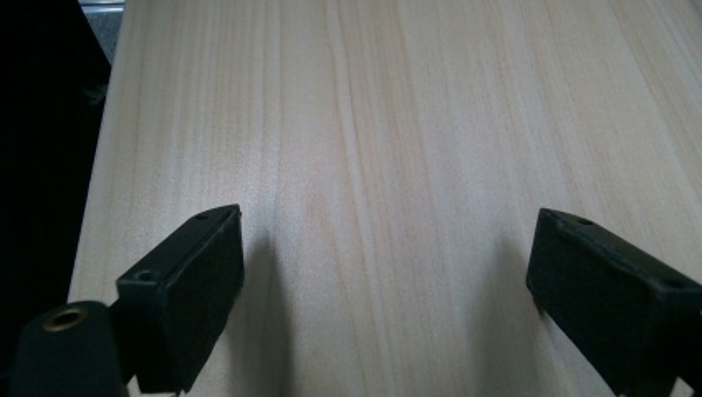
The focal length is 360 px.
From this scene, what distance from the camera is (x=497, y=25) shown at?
0.138 m

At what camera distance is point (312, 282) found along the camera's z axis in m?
0.102

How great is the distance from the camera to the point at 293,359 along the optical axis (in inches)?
3.70

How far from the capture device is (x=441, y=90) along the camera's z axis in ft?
0.415

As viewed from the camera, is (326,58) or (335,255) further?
(326,58)

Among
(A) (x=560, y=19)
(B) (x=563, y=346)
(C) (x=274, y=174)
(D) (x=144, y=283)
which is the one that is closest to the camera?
(D) (x=144, y=283)

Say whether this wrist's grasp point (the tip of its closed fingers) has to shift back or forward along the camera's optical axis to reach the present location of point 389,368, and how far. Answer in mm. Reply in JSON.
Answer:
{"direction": "back", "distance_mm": 19}

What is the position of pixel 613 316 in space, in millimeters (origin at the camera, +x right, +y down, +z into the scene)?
(46, 21, 62)

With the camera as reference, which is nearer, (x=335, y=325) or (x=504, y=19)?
(x=335, y=325)

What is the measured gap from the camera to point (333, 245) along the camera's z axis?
0.105 metres

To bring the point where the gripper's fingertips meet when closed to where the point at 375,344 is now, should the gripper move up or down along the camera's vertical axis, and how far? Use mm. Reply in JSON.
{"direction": "down", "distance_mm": 32}

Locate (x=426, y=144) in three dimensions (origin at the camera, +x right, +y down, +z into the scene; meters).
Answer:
(0.025, -0.018, 0.118)

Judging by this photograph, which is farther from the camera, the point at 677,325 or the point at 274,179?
the point at 274,179

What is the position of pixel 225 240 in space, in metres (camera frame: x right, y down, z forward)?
(-0.027, 0.009, 0.078)

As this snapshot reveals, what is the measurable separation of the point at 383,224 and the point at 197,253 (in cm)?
5.7

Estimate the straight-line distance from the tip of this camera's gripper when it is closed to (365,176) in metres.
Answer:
0.014

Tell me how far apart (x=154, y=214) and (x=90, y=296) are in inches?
1.10

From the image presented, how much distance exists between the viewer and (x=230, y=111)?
124mm

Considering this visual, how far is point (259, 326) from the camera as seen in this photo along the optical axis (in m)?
0.097

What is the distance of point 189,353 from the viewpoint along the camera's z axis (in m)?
0.062

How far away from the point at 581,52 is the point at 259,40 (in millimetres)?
120

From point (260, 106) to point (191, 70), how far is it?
3.2 centimetres

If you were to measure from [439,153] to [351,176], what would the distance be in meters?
0.030

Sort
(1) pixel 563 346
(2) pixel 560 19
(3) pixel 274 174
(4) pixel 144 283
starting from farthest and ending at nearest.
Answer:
(2) pixel 560 19 → (3) pixel 274 174 → (1) pixel 563 346 → (4) pixel 144 283

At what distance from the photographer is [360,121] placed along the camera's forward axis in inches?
4.79

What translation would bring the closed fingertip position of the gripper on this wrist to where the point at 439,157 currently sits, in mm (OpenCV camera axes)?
(20, -20, 4)

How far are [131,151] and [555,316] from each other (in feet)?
0.429
